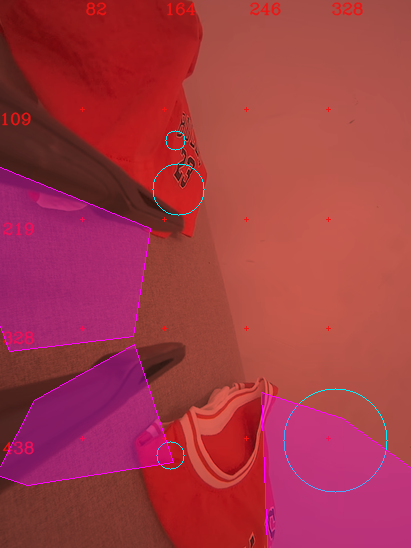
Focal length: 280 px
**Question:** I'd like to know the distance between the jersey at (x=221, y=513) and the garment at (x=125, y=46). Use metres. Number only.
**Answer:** 0.35

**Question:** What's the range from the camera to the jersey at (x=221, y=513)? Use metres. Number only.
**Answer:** 0.21

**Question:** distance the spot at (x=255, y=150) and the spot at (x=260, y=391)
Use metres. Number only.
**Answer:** 0.46

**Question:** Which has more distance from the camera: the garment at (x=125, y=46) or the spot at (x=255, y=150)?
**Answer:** spot at (x=255, y=150)

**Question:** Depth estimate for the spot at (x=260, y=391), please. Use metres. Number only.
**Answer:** 0.31

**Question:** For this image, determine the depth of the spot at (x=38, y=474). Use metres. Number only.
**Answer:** 0.14

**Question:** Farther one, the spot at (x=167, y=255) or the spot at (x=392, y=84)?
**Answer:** spot at (x=392, y=84)

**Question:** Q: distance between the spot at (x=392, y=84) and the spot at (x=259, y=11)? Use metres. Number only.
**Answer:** 0.32

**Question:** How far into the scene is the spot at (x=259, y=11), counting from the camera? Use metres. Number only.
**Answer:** 0.58

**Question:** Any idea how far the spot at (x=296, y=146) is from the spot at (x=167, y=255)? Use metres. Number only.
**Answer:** 0.38

